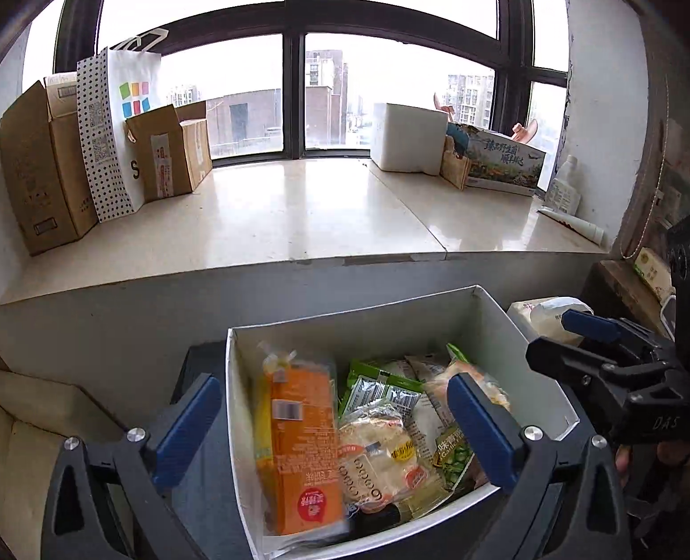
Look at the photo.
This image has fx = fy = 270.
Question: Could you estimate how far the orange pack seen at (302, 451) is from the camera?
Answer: 17.5 centimetres

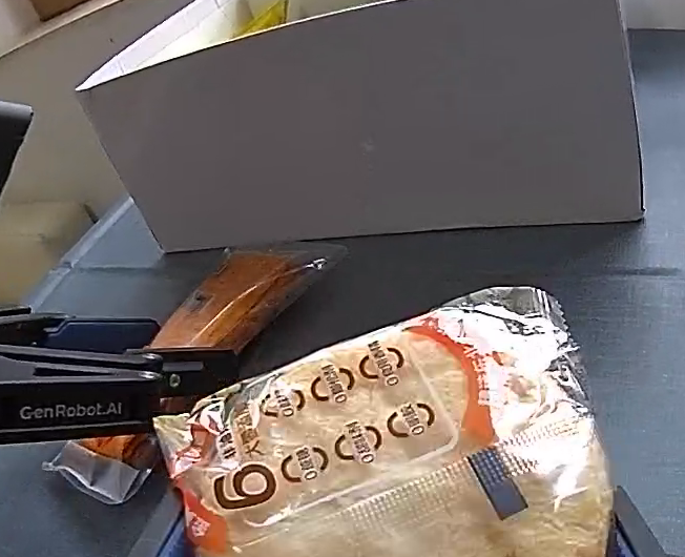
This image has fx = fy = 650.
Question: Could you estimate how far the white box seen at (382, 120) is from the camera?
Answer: 28.7 centimetres

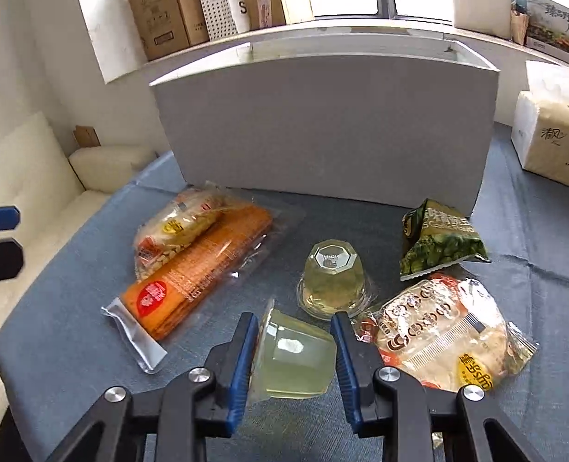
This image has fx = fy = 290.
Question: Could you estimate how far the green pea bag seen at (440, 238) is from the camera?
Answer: 14.1 centimetres

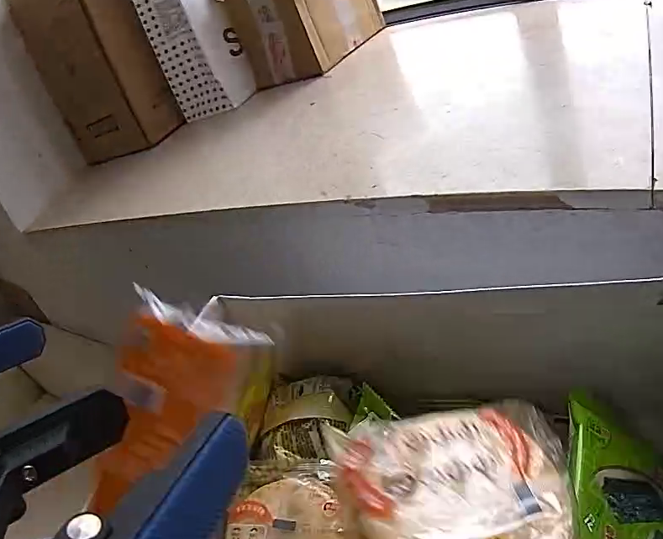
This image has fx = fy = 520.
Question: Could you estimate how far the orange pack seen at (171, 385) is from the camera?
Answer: 24.4 centimetres

